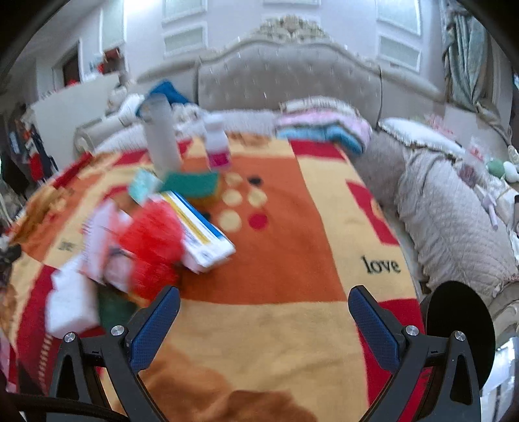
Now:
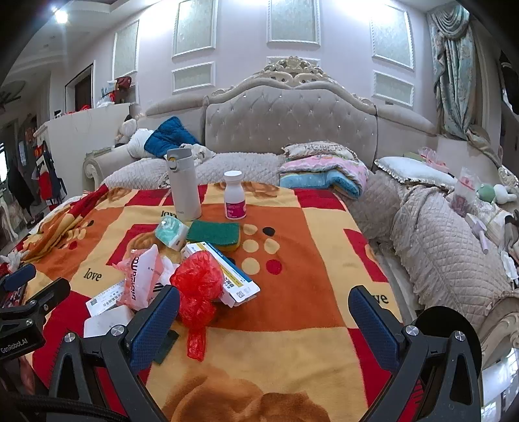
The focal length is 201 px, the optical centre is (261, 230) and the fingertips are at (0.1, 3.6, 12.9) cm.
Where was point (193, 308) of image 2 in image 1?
[145, 274]
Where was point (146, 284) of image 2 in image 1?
[99, 248]
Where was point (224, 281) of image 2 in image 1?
[187, 238]
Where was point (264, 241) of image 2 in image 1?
[249, 192]
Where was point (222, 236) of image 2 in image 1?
[198, 187]
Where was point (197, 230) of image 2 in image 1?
[172, 184]
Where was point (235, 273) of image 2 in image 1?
[205, 229]
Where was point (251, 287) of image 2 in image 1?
[222, 245]
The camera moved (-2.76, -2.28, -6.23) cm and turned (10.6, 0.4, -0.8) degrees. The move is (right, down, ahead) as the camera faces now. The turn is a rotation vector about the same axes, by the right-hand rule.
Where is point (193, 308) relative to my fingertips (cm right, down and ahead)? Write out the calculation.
Match in image 1: (145, 274)
Lens distortion: too large to triangulate
Depth: about 20.7 cm
Right of the camera: about -7.7 cm
Down from the camera: about 8.8 cm
From the fingertips = (right, down, depth) - fingertips = (-7.7, 8.8, 20.7) - (0.1, 3.6, 12.9) = (-7.8, 5.2, 7.8) cm
Is that point where the fingertips would close? no
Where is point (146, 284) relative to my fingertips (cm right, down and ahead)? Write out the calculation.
Match in image 1: (99, 248)
Lens distortion: too large to triangulate
Depth: about 21.4 cm
Right of the camera: about -14.2 cm
Down from the camera: about 6.7 cm
From the fingertips = (right, down, depth) - fingertips = (-14.2, 6.7, 21.4) - (0.1, 3.6, 12.9) = (-14.3, 3.1, 8.5) cm
Is that point where the fingertips would close? no
